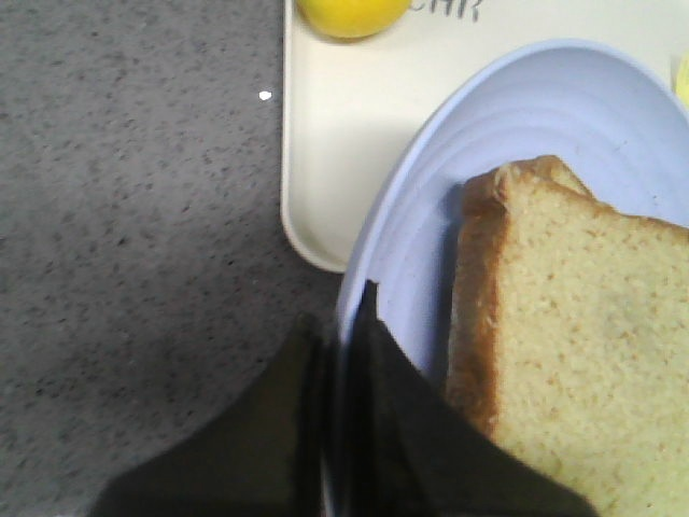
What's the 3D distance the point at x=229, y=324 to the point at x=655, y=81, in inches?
8.2 in.
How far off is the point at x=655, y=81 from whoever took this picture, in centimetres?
20.2 cm.
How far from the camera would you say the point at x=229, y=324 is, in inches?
10.1 in.
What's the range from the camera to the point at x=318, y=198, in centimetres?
29.2 cm.
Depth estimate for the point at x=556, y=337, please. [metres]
0.160 m.
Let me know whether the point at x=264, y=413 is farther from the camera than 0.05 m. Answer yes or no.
Yes.
